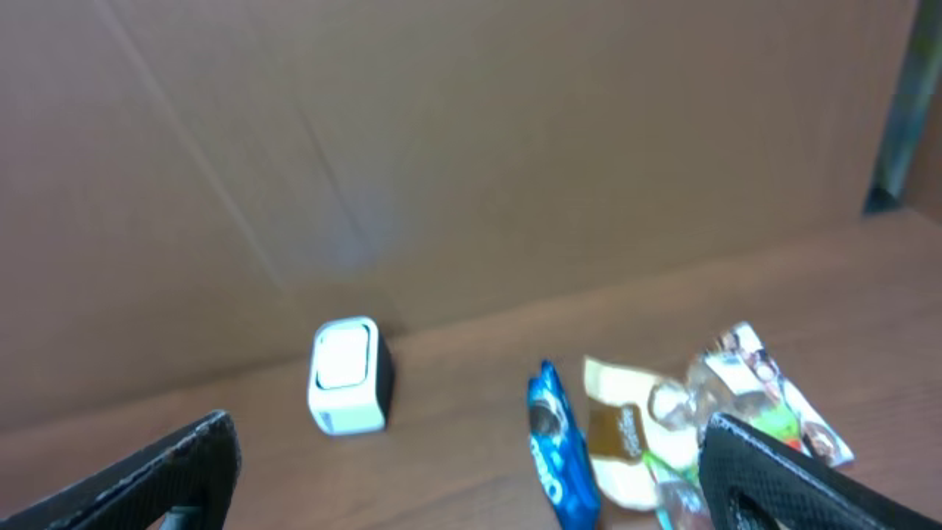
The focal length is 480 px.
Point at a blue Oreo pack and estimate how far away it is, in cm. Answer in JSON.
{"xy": [557, 442], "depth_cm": 49.9}
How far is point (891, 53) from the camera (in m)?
0.53
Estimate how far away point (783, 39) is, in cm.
51.7
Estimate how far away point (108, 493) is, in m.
0.06
